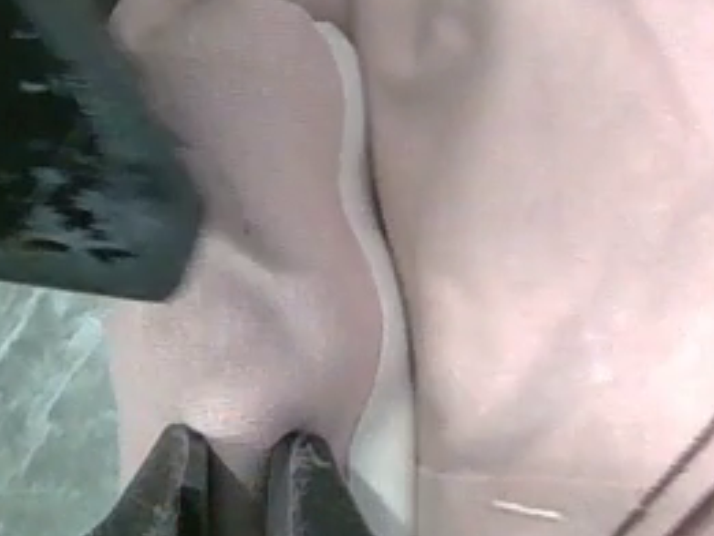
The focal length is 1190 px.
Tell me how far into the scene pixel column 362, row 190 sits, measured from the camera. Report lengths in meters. ~0.142 meters.
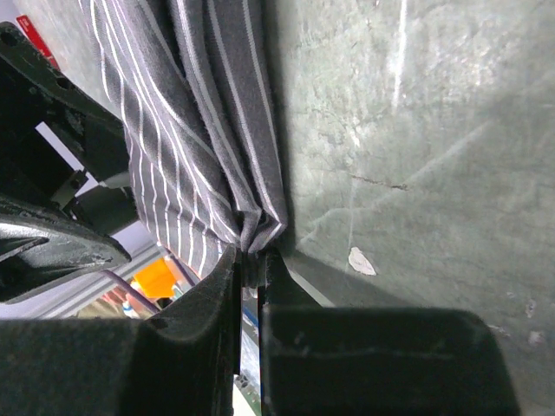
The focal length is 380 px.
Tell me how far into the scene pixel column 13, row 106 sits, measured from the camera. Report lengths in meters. ~0.199 meters.
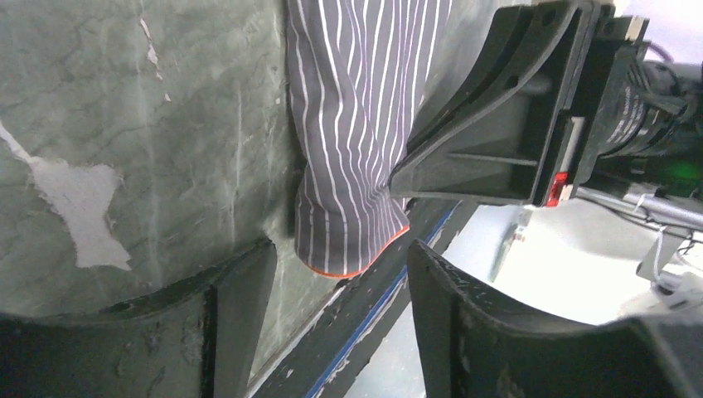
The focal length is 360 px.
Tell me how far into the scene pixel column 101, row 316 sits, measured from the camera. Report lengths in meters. ~0.069 meters.
